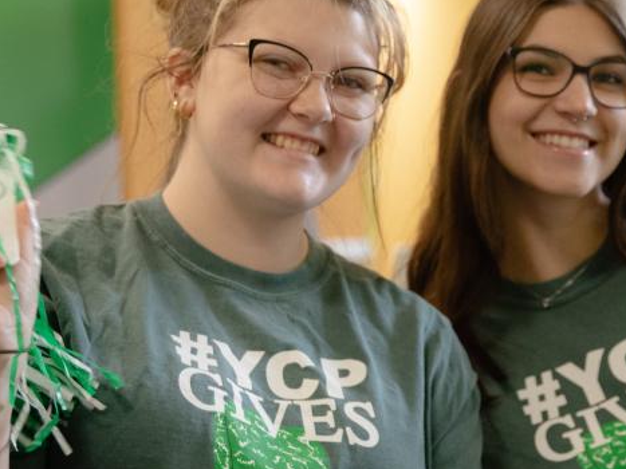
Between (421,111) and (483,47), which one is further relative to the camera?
(421,111)

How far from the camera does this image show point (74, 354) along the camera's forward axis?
4.52 feet

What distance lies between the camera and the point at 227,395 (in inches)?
55.6

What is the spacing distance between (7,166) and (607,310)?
0.92m

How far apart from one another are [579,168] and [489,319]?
21 centimetres

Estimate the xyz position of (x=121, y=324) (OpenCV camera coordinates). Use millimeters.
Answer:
(-177, 84, 1437)

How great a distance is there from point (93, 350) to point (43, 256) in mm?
137

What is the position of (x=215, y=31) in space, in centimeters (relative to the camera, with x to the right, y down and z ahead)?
(-10, -20, 157)

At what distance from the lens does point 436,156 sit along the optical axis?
2.02 meters

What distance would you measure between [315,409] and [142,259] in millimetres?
229

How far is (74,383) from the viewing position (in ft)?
4.32

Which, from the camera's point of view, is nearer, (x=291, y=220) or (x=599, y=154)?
(x=291, y=220)

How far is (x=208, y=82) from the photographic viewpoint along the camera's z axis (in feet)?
5.13

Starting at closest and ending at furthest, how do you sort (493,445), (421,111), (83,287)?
(83,287), (493,445), (421,111)

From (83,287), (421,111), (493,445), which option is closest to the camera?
(83,287)

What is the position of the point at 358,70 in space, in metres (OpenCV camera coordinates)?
(0.05, -0.16, 1.54)

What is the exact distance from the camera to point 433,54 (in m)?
6.49

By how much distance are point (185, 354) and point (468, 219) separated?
606mm

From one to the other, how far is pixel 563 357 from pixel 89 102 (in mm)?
3221

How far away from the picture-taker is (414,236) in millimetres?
2049

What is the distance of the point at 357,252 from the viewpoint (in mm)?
4820

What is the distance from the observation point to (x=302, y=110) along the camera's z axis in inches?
59.5

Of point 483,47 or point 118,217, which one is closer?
point 118,217
